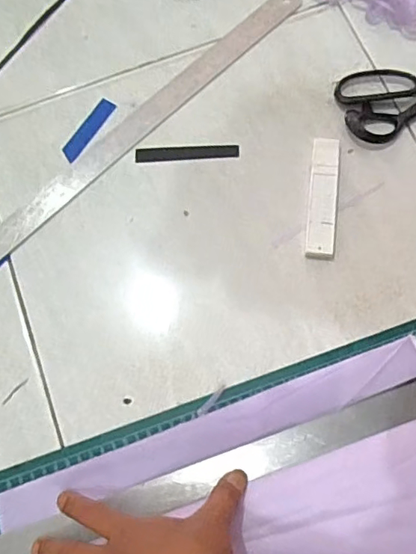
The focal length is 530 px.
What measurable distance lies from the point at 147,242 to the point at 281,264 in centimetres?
12.5

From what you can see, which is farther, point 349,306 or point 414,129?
point 414,129

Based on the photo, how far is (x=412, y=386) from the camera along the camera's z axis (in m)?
0.428

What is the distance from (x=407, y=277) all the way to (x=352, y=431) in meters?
0.146

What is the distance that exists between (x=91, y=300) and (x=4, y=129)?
20.4 centimetres

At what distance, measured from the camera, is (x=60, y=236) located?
49.9cm

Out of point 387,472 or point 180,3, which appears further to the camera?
point 180,3

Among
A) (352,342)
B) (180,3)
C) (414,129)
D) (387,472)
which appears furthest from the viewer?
(180,3)

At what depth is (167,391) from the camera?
17.69 inches

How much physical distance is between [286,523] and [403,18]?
0.495 meters

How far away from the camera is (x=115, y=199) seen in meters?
0.507

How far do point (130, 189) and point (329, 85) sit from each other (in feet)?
0.740

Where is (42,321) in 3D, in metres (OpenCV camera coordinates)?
(-0.147, 0.040, 0.477)

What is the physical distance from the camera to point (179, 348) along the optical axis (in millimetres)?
460

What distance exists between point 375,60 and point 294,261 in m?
0.229

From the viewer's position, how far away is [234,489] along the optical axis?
1.299 feet

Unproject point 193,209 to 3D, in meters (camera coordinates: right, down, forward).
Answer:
(-0.013, -0.063, 0.501)

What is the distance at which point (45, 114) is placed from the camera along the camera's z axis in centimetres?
54.3

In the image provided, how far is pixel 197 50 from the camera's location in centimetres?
55.9

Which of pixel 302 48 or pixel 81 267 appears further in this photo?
pixel 302 48

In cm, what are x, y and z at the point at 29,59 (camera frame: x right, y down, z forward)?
(-18.4, -22.5, 56.5)

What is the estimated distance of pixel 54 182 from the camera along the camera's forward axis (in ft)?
1.697

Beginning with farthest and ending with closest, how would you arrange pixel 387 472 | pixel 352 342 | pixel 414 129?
pixel 414 129 → pixel 352 342 → pixel 387 472
